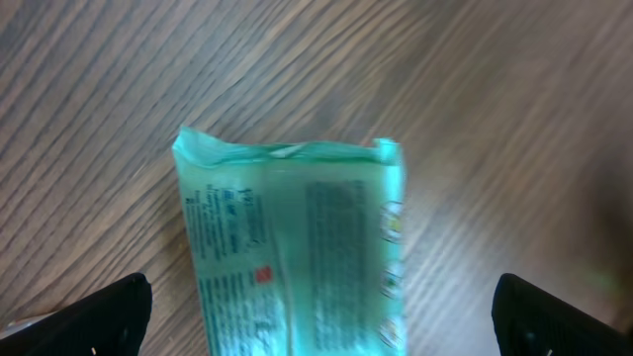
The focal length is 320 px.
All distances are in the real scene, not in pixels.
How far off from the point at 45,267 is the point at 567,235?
0.361m

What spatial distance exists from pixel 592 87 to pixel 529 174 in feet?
0.266

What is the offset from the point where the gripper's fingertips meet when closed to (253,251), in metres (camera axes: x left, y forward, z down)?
(0.019, 0.004, -0.011)

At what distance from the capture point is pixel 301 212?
0.320 ft

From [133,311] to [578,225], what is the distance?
30.0 centimetres

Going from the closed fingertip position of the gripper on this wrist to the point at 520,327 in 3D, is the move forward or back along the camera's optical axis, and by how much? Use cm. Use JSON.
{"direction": "back", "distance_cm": 1.8}

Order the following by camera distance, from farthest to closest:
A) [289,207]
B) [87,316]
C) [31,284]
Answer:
[31,284], [289,207], [87,316]

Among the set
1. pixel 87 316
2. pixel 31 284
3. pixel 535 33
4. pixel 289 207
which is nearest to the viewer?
pixel 87 316

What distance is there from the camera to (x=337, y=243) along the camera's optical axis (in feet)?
0.324

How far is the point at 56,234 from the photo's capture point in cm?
18.9

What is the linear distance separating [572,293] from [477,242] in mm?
98

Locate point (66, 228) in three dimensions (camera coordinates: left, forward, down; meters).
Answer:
(0.149, 0.189, 0.030)

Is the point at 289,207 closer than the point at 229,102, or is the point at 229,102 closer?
the point at 289,207

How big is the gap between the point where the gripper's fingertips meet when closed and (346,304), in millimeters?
13

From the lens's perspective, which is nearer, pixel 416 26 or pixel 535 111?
pixel 416 26

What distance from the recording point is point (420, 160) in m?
0.221

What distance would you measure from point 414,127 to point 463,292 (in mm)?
128

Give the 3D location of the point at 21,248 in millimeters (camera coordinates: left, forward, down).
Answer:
(174, 186, 41)

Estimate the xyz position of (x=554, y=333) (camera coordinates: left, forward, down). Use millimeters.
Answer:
(-50, 67, 33)

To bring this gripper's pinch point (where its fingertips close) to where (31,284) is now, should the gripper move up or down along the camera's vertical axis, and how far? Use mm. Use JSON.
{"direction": "down", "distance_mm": 29}

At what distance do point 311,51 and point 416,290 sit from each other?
17.9 centimetres

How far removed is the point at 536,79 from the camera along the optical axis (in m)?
0.229

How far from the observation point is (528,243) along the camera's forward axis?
0.794 ft

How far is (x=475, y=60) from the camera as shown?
220 mm

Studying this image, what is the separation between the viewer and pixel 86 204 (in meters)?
0.190

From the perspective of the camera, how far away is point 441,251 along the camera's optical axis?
9.08 inches

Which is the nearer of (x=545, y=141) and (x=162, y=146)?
(x=162, y=146)
